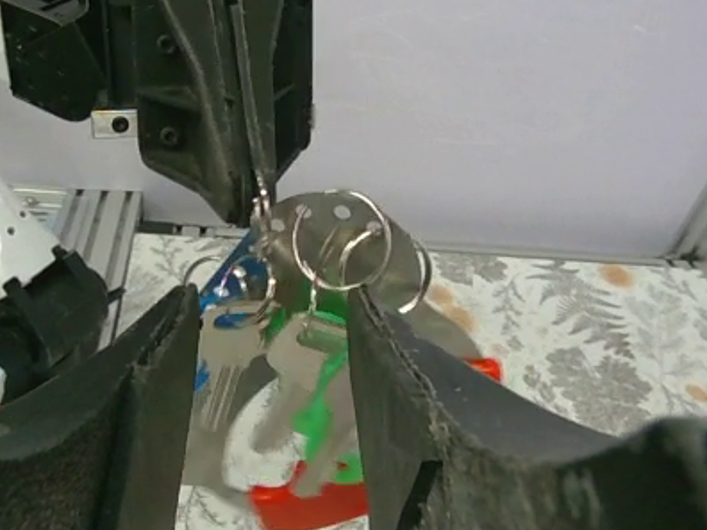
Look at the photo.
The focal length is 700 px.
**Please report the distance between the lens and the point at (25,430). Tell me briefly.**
Close to 7.2 cm.

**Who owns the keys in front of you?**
I can't tell from the photo who owns them.

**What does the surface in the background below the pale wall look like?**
It is a light surface with a printed pattern of leaves and ferns, plus some orange spots.

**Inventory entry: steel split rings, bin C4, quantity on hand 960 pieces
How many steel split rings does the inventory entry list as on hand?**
960 pieces

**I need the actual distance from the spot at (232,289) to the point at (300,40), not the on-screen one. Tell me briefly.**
They're about 10.6 cm apart.

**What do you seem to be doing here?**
I seem to be handling a bunch of keys on metal rings, along with another gripper.

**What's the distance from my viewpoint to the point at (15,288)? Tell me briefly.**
It's 48.1 cm away.

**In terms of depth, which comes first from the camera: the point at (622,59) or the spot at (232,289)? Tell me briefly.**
It looks like the spot at (232,289) is nearer.

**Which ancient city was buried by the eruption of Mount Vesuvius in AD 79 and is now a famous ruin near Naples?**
That city was Pompeii.

